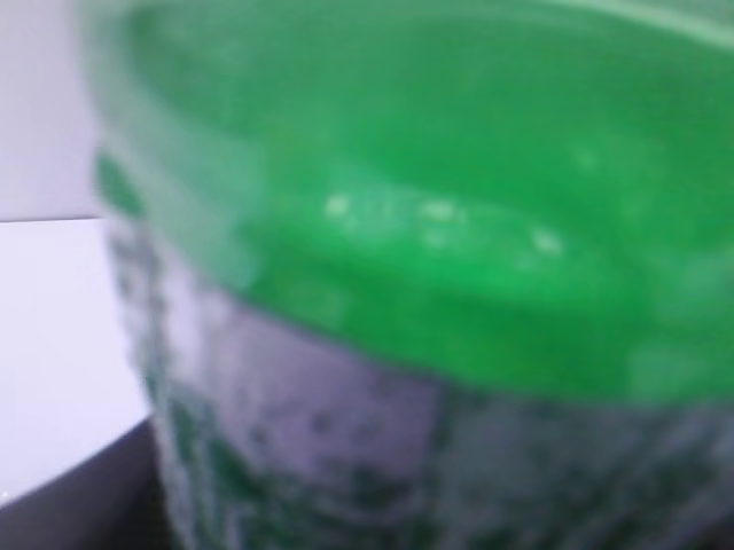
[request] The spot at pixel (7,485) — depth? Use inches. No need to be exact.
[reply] 7
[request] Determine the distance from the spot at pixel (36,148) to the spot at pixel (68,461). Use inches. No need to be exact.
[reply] 6
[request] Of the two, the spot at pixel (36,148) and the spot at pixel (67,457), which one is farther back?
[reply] spot at pixel (36,148)
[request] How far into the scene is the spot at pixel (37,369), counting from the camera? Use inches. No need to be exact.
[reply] 8
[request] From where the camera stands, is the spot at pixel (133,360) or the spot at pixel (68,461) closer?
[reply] spot at pixel (68,461)
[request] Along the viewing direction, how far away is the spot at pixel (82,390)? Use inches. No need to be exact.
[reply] 8
